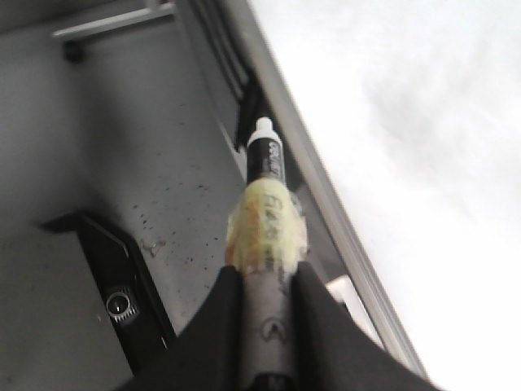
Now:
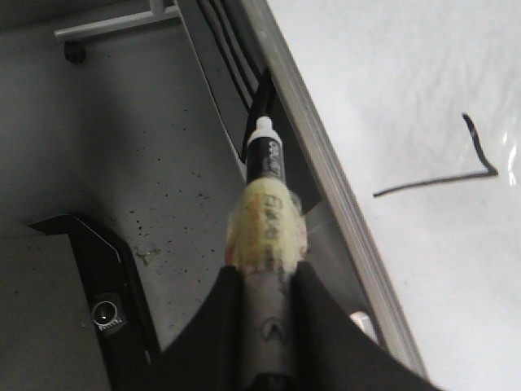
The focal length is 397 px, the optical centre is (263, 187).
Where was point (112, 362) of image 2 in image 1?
[127, 350]
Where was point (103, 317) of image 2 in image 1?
[117, 308]
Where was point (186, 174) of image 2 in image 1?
[186, 167]
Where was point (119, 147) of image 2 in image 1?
[120, 145]
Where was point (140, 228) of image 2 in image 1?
[145, 222]
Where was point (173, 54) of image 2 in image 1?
[167, 50]
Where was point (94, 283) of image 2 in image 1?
[104, 276]
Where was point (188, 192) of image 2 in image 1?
[189, 185]
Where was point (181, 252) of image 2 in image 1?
[186, 242]
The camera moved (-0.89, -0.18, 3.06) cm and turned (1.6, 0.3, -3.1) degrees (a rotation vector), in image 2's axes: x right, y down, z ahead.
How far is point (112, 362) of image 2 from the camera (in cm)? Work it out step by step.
In image 1: (127, 350)
Lens distortion: small
Without the rotation = (127, 350) rotated by (-1.6, -0.3, 3.1) degrees = (114, 356)
Disparity in y = 356 − 362 = -6 px, too small to triangulate
Depth by eye ≈ 81.7 cm
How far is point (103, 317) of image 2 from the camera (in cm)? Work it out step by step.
In image 1: (117, 308)
Lens distortion: small
Without the rotation = (117, 308) rotated by (-1.6, -0.3, 3.1) degrees = (107, 312)
Disparity in y = 312 − 317 = -5 px, too small to triangulate
Depth by eye ≈ 80.7 cm
